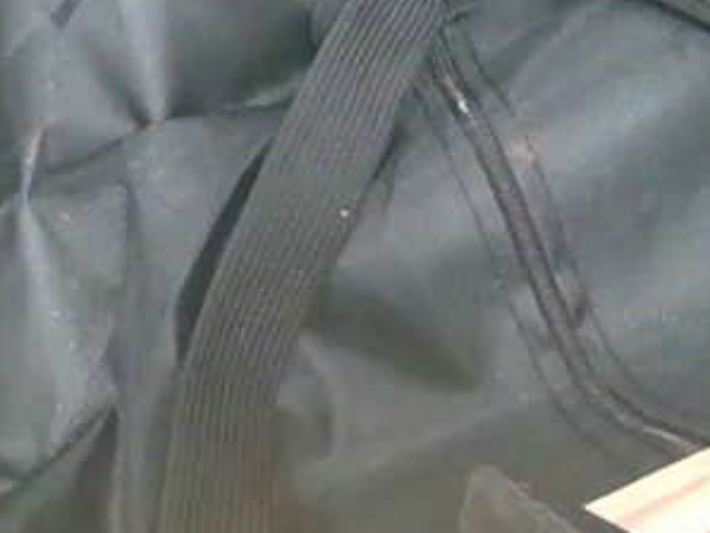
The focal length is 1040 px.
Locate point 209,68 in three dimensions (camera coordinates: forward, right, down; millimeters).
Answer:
(241, -34, -45)

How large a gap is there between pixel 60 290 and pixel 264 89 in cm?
6.8

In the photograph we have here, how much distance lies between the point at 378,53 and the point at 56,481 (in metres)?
0.124

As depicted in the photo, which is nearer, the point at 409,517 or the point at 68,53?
the point at 409,517

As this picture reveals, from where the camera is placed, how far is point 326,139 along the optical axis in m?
0.230

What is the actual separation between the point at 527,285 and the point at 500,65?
0.161ft

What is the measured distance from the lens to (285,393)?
0.223 metres

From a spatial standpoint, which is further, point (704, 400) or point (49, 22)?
point (49, 22)

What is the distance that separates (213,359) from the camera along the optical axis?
0.215m

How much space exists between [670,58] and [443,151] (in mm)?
50

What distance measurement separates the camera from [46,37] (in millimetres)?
240

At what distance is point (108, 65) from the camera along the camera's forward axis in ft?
0.781

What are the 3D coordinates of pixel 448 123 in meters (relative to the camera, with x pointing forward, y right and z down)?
(0.236, 0.019, -0.031)

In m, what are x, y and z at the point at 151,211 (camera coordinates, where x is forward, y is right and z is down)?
(0.227, -0.045, -0.012)

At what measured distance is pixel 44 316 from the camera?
24.8 centimetres

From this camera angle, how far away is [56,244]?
245 millimetres

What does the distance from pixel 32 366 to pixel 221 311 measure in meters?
0.063

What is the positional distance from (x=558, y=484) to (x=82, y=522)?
10.4 centimetres

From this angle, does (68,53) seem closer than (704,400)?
No

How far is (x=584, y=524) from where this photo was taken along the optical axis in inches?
4.67

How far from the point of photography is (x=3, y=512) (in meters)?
0.231
